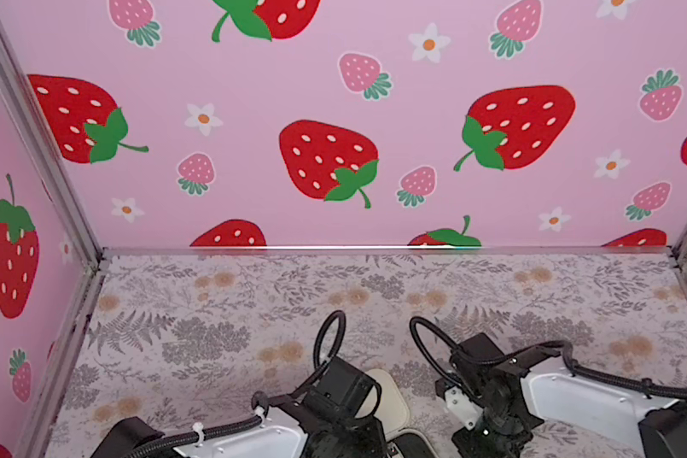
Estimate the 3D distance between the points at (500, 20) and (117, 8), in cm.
56.2
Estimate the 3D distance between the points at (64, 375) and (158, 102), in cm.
49.0
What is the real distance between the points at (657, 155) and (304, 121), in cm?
62.8
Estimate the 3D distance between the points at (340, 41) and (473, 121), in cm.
26.3
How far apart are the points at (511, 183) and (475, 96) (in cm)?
19.9
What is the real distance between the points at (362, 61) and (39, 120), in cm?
53.8
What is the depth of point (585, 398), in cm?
61.5
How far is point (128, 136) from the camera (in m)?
1.070
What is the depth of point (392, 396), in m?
1.003
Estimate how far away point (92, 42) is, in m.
0.944
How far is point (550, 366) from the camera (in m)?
0.693
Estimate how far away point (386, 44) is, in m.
0.957
